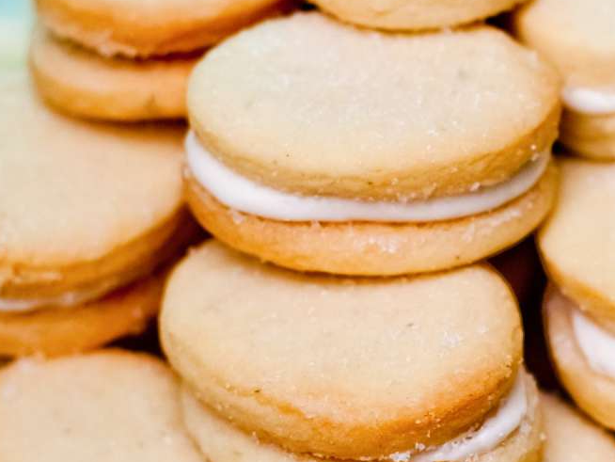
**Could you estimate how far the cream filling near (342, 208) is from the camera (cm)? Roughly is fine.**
44

